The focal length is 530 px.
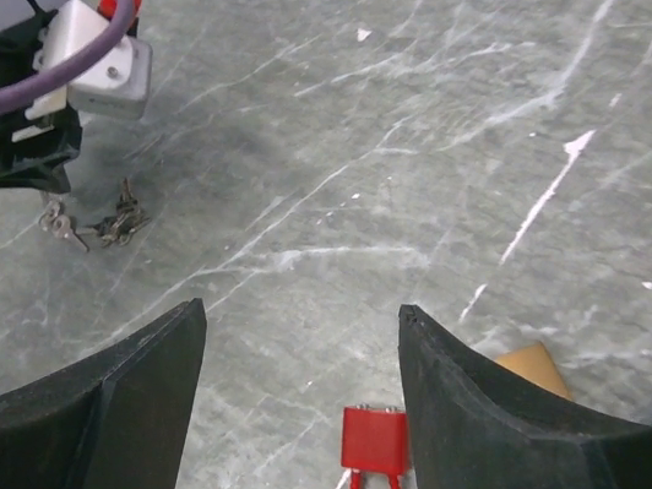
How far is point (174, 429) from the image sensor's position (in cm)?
11.8

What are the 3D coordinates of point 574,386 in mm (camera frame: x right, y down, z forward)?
(127, 73, 272)

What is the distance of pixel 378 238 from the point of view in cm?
33.6

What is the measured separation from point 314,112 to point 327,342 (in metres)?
0.170

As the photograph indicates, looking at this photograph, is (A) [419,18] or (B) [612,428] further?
(A) [419,18]

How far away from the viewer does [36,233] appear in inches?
16.84

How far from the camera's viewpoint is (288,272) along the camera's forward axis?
1.133 ft

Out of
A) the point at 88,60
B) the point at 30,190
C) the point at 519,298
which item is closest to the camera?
the point at 88,60

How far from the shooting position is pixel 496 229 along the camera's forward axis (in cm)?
31.5

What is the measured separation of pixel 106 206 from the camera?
416 mm

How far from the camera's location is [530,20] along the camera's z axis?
363 mm

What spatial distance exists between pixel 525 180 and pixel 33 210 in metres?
0.383

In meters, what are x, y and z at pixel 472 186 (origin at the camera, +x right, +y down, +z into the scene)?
(0.090, -0.035, 0.330)

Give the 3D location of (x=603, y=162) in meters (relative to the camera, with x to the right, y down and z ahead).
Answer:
(0.162, -0.048, 0.311)

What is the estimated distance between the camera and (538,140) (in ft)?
1.078

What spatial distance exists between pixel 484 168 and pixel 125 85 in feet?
0.708

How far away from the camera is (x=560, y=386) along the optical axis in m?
0.261

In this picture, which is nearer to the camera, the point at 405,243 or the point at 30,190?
the point at 405,243

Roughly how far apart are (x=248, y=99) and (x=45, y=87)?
172 mm

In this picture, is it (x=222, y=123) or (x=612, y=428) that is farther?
(x=222, y=123)

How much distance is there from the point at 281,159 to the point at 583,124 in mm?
197

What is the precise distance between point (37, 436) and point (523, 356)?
0.819 feet

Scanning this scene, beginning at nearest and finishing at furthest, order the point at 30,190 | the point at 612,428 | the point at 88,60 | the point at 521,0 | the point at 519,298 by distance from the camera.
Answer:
the point at 612,428 < the point at 88,60 < the point at 519,298 < the point at 521,0 < the point at 30,190
